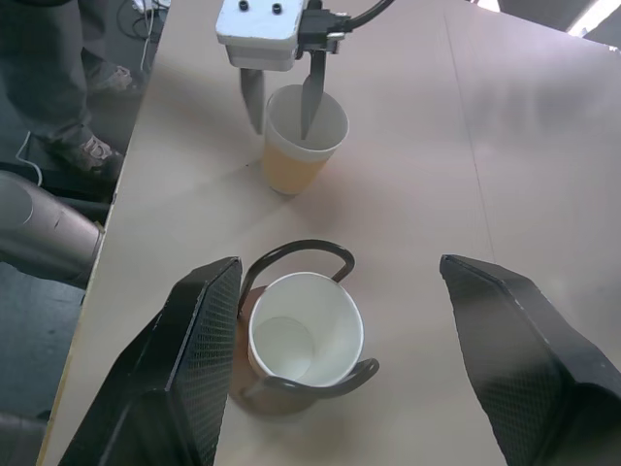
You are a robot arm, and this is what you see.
Which of the spot at (494, 238) and the spot at (97, 77) is at the front, depth-wise? The spot at (494, 238) is closer to the camera.
How far is the spot at (253, 350) located from the spot at (519, 138)? Use millimetres. roughly 486mm
How far into the scene is the spot at (539, 324), counting from the camera? Use millimetres. About 67mm.
